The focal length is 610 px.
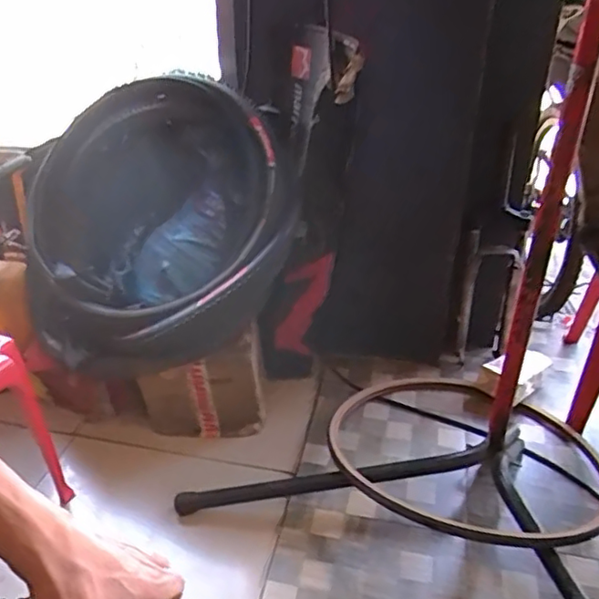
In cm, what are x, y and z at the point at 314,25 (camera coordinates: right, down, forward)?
(3.5, -62.8, 141.0)

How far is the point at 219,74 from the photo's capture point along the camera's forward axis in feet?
5.442

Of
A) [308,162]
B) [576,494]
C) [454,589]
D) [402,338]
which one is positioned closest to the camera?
[454,589]

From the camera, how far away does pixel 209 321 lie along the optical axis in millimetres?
1439

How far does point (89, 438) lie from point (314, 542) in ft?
2.098

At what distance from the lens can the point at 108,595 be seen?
0.386 m

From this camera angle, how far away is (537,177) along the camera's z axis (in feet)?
6.910

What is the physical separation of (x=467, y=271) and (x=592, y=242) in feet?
1.188

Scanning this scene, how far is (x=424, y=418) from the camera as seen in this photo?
1.602 metres

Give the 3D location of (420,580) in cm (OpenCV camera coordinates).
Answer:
(24.0, 55.5, 120.9)

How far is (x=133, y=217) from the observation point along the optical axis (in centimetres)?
162.2

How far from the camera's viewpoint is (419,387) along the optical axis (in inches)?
66.12

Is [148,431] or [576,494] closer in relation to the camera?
[576,494]

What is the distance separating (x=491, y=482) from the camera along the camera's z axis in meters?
1.342

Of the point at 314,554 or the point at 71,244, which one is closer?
the point at 314,554

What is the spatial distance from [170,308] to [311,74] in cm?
62.9

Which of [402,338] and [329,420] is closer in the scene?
[329,420]

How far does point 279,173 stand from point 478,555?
912 mm

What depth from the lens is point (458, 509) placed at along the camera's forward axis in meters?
1.376

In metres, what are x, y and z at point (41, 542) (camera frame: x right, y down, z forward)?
(-0.157, 0.148, 0.370)

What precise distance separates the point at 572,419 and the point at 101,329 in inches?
46.31

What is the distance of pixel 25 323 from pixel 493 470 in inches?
47.47

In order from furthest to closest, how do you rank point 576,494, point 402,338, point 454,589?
point 402,338
point 576,494
point 454,589
